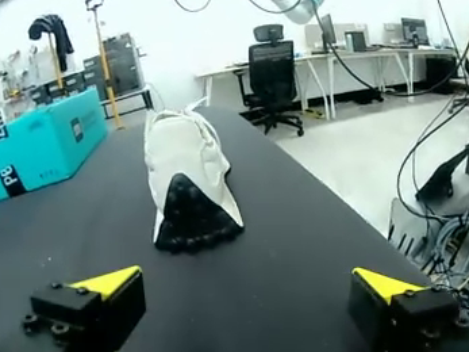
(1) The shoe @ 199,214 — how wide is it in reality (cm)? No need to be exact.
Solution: Best guess: 7 cm.
